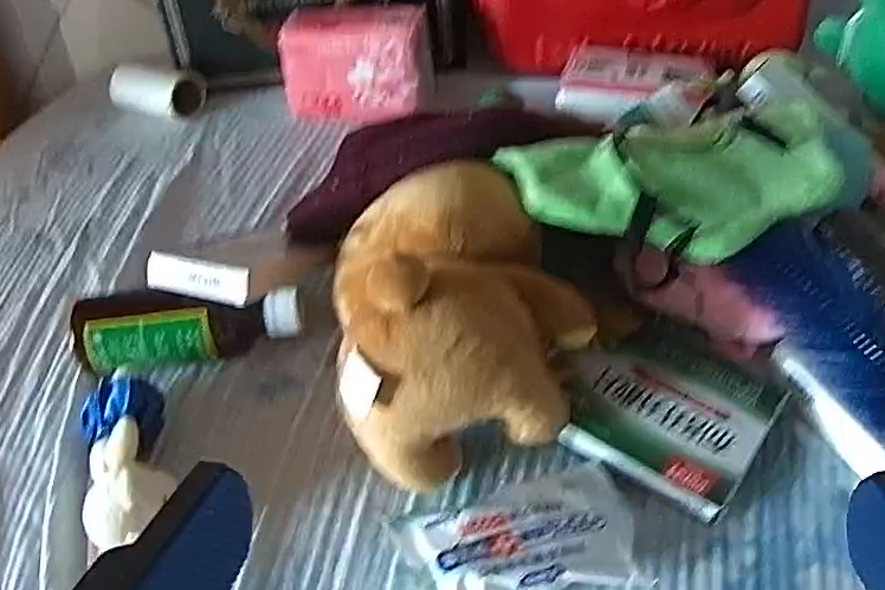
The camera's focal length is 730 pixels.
Where in the image do you see the green-and-white medicine box, and how far from the camera (in meters)? 671,427, 0.36 m
Give a pixel on a brown bottle, and its distance along the optical axis in meters. 176,331, 0.39 m
Ignore everything else; how wide is the brown plush bear? Report lengths in meters. No need to be exact. The brown plush bear: about 0.11 m.
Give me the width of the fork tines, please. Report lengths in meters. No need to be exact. I can't find the fork tines in this picture.
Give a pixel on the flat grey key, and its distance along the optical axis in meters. I can't spot any flat grey key.
